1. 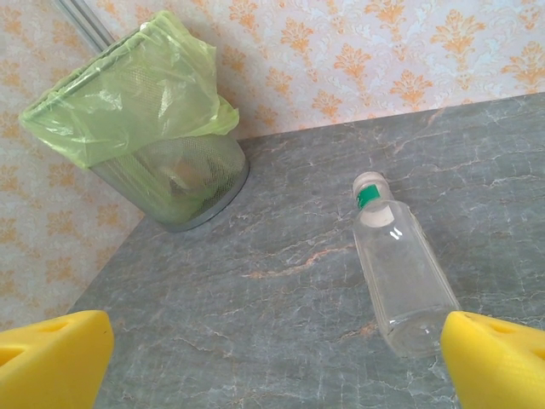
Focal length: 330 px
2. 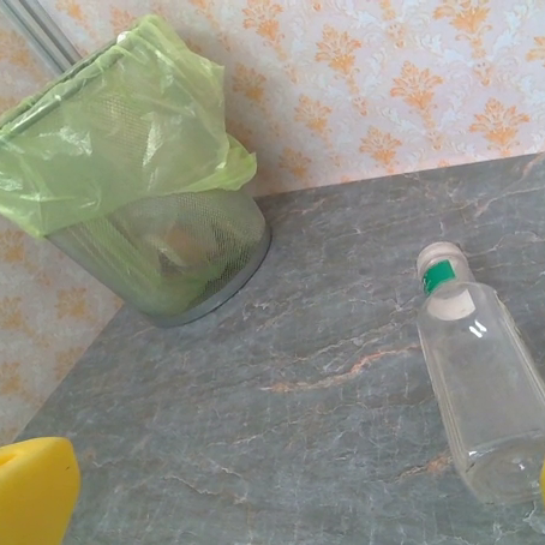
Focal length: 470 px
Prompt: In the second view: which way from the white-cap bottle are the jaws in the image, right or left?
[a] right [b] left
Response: b

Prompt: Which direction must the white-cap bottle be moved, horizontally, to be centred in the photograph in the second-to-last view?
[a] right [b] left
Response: b

